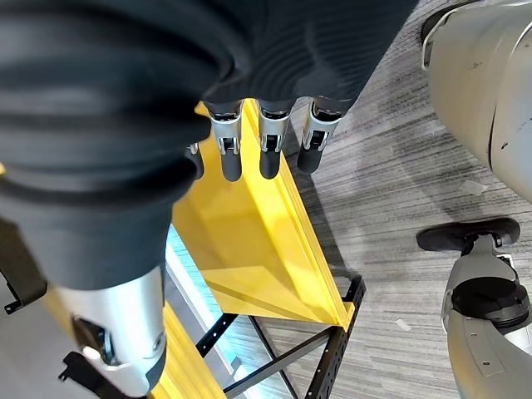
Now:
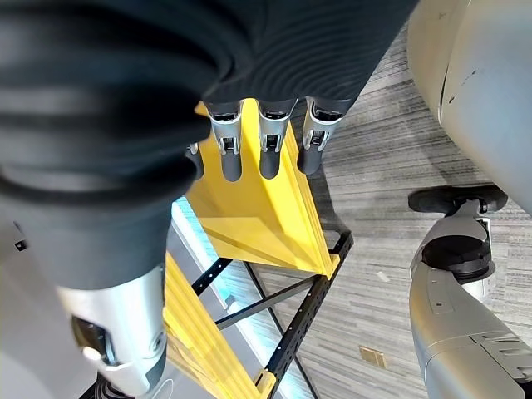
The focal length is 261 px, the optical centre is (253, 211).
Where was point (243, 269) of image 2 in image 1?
[249, 326]
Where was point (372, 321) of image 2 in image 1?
[398, 379]
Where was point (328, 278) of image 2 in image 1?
[345, 329]
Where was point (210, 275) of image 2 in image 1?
[214, 334]
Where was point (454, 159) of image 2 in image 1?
[456, 195]
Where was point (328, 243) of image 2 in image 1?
[340, 290]
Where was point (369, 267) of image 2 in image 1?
[387, 315]
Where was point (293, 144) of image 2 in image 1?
[294, 189]
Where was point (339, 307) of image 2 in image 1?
[359, 364]
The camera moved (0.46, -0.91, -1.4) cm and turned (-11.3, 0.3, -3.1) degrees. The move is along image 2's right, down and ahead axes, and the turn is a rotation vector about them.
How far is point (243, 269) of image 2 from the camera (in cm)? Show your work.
Same point in image 1: (249, 326)
Lens distortion: small
Without the rotation = (249, 326) rotated by (11.3, -0.3, 3.1) degrees = (243, 268)
Parallax in y = 268 − 269 = -1 px, too small to triangulate
Depth by eye ≈ 116.1 cm
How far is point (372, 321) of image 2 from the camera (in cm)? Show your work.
Same point in image 1: (398, 379)
Lens distortion: small
Without the rotation = (398, 379) rotated by (11.3, -0.3, 3.1) degrees = (375, 320)
Parallax in x = 375 − 372 = 3 px, too small to triangulate
Depth by eye ≈ 94.4 cm
